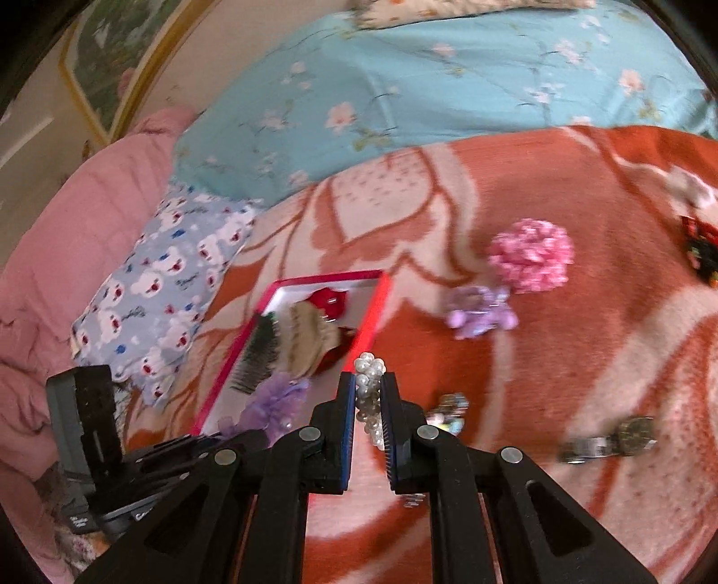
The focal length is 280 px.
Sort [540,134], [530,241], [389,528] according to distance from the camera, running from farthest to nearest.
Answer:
[540,134], [530,241], [389,528]

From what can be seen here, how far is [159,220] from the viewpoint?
0.502 meters

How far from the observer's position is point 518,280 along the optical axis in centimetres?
23.8

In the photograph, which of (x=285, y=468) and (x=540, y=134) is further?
(x=540, y=134)

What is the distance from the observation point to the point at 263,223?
24.50 inches

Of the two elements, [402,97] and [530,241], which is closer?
[530,241]

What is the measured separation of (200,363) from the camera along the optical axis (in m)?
0.453

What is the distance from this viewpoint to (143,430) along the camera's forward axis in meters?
0.406

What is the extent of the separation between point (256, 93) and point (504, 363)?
618mm

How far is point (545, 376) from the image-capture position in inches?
7.45

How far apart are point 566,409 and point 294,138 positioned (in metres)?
0.602

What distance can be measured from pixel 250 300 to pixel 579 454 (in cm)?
53.5

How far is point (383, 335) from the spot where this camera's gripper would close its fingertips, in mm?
183

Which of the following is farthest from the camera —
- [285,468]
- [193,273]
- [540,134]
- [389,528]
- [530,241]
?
[193,273]

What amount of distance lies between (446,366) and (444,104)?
1.356ft

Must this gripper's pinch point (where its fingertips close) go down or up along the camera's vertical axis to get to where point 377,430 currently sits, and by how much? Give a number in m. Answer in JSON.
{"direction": "down", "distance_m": 0.021}

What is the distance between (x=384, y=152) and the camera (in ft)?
1.517

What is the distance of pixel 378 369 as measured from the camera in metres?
0.131

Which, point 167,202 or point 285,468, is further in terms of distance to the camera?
point 167,202

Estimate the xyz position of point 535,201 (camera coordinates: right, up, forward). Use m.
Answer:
(0.227, 0.143, 0.298)

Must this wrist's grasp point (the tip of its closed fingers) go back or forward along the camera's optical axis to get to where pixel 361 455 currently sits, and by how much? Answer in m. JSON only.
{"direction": "forward", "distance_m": 0.104}

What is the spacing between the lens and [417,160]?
0.406 meters

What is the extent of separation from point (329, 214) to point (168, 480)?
484mm

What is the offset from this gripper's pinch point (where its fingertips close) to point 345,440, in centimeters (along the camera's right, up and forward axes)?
(-0.7, -0.4, -5.1)

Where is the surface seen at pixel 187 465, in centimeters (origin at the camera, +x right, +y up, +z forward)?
(-11.0, -9.8, 12.6)

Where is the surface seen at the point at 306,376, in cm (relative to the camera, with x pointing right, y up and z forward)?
(-6.2, -7.2, 28.3)

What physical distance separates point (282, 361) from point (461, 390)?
0.749ft
